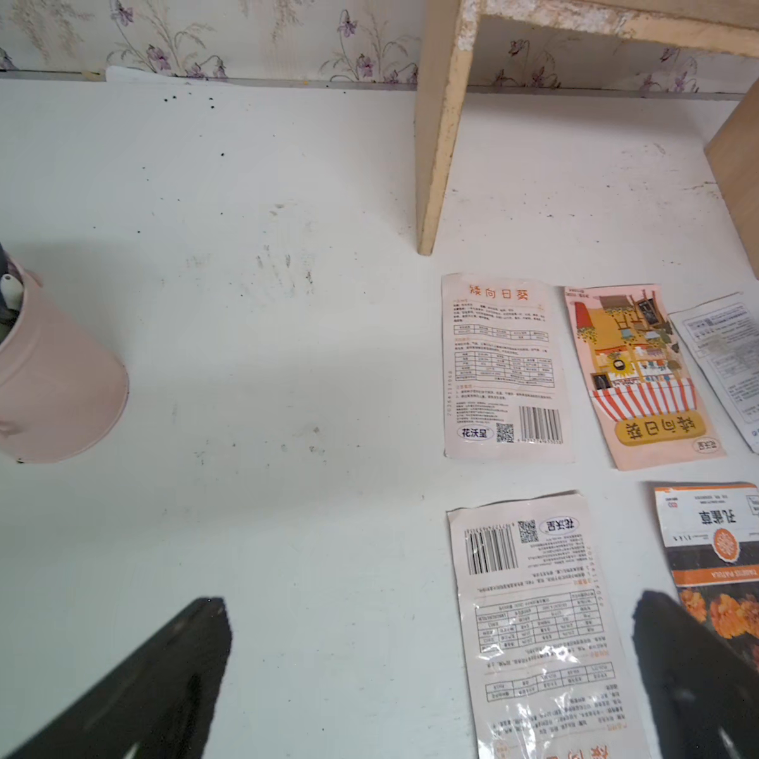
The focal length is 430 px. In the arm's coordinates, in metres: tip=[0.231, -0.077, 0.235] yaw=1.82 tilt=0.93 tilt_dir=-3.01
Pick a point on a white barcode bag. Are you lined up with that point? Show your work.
White barcode bag: pixel (535, 625)
Where the gripper would land if lowered straight down: (383, 603)
Error right in the picture ≈ 0.109 m
Error up in the picture ≈ -0.014 m
Picture right, in the arm's axes = (cos(yaw), sin(yaw)) = (cos(1.82), sin(1.82)) = (-0.247, 0.969)
Picture up, in the arm's axes = (-sin(yaw), cos(yaw)) = (-0.969, -0.247)
Move = error right × picture right + error up × picture up = 0.109 × (-0.247, 0.969) + (-0.014) × (-0.969, -0.247) = (-0.013, 0.109) m
Goal = tip + move = (0.231, -0.077) + (-0.013, 0.109) = (0.218, 0.032) m
Distance to move = √((-0.013)² + 0.109²) = 0.110 m
Lined up (within 0.02 m)? 0.110 ≥ 0.02, so no
